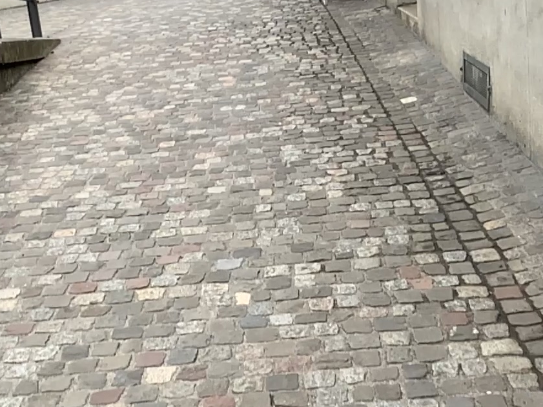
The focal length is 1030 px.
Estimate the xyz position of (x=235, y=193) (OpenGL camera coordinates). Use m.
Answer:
(-0.16, 0.04, -4.61)

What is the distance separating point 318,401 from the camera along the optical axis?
281 centimetres

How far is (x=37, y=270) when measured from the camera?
13.0ft

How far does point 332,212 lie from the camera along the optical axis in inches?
167

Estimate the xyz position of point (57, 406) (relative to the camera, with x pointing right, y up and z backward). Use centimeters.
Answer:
(-61, -58, -292)

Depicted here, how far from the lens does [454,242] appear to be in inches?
149

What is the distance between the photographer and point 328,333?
3208mm

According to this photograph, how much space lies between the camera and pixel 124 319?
3455 millimetres

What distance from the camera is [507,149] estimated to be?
464 cm

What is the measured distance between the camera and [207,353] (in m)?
3.16

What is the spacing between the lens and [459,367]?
2.91 meters
